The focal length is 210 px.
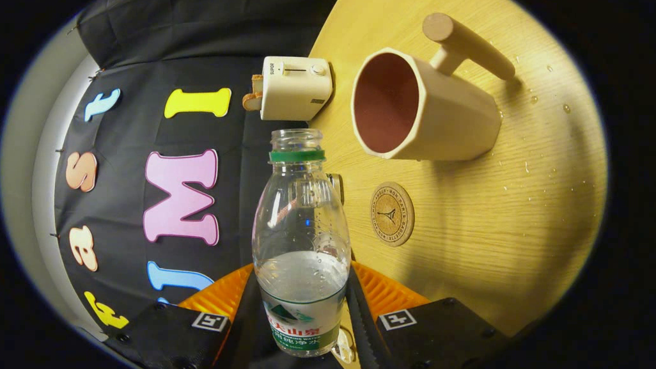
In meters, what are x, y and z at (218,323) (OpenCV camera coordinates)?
(-0.042, 0.067, 0.058)

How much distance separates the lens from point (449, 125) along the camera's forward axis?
0.12 metres

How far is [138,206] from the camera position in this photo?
51.1 centimetres

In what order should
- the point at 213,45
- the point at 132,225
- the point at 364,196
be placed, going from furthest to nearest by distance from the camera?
the point at 213,45 → the point at 132,225 → the point at 364,196

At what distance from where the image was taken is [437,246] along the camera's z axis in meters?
0.21

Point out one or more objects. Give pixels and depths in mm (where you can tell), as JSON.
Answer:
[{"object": "wooden table", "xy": [499, 236]}, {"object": "clear plastic bottle", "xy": [301, 229]}, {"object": "round cork coaster", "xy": [392, 213], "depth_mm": 284}, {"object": "beige cup", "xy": [422, 107], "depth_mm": 100}, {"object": "small white toaster", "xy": [295, 87], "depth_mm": 386}]

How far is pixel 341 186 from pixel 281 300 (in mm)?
351

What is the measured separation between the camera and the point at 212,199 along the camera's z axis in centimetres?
59.4

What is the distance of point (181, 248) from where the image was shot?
1.728 ft

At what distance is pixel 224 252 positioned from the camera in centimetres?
56.5

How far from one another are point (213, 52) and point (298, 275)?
1.17 metres

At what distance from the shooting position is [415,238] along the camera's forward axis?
248 mm

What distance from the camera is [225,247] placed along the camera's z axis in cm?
57.0

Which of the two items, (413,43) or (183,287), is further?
(183,287)

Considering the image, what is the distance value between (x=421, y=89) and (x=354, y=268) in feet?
0.44

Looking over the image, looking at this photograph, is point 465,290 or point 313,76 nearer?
point 465,290

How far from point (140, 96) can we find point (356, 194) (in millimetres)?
1070

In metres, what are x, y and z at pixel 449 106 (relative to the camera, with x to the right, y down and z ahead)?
(0.078, -0.055, 0.107)
